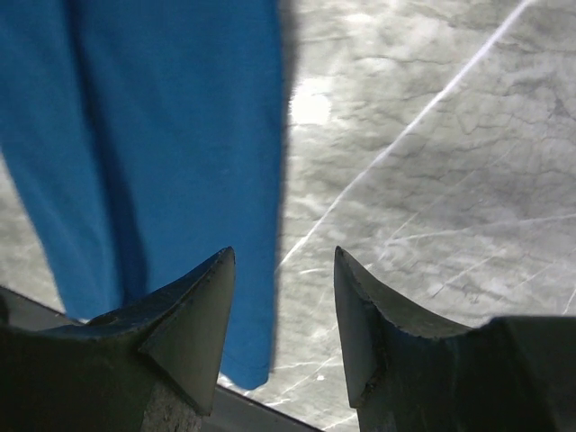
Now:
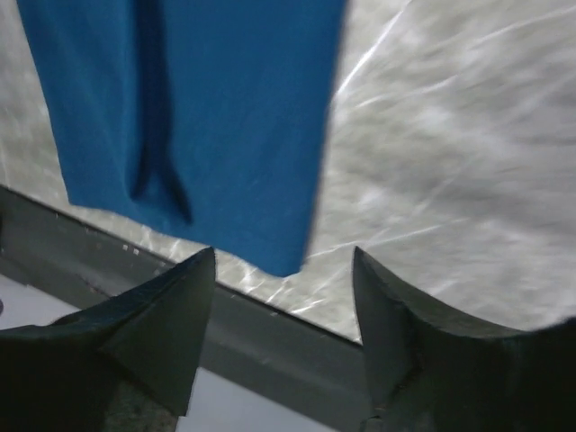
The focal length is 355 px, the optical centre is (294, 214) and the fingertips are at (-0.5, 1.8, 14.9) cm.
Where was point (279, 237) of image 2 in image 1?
[247, 358]
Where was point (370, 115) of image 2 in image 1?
[310, 280]
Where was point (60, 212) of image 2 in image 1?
[60, 313]
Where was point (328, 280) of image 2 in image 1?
[293, 386]
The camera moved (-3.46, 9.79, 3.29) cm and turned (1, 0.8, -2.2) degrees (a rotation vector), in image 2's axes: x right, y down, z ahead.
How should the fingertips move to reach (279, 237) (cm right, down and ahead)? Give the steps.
Match in image 1: (247, 358)
Lens distortion: small
Without the rotation = (247, 358) rotated by (-1, -0.8, 2.2) degrees = (236, 364)
Parallax in y = 364 − 237 = 127 px
Pixels from centre = 364 − 214 = 150 px
Depth = (focal length × move down − pixels from centre × move ahead) / parallax = (355 × 9.79 − 150 × 3.29) / 127 = (3475.45 − 493.5) / 127 = 2981.95 / 127 = 23.5 cm
Right of the camera = (x − centre x) × depth / focal length = (279 − 294) × 23.5 / 355 = -1.0 cm
Down from the camera = (y − centre y) × depth / focal length = (237 − 214) × 23.5 / 355 = 1.5 cm
From the fingertips = (right, down, depth) − fingertips = (-1.0, 1.5, 23.5) − (-0.5, 1.8, 14.9) = (-0.5, -0.3, 8.6) cm
Would closing now pinch that exact spot? no
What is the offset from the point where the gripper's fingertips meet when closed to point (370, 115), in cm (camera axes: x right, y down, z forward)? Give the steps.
Match in image 1: (310, 280)
Lens distortion: small
Without the rotation = (310, 280) rotated by (-1, -0.8, 2.2) degrees = (302, 287)
Parallax in y = 287 − 115 = 172 px
Pixels from centre = 287 − 214 = 73 px
Depth = (focal length × move down − pixels from centre × move ahead) / parallax = (355 × 9.79 − 73 × 3.29) / 172 = (3475.45 − 240.17) / 172 = 3235.28 / 172 = 18.8 cm
Right of the camera = (x − centre x) × depth / focal length = (370 − 294) × 18.8 / 355 = 4.0 cm
Down from the camera = (y − centre y) × depth / focal length = (115 − 214) × 18.8 / 355 = -5.2 cm
From the fingertips = (right, down, depth) − fingertips = (4.0, -5.2, 18.8) − (-0.5, 1.8, 14.9) = (4.5, -7.0, 3.9) cm
Would closing now pinch that exact spot? no
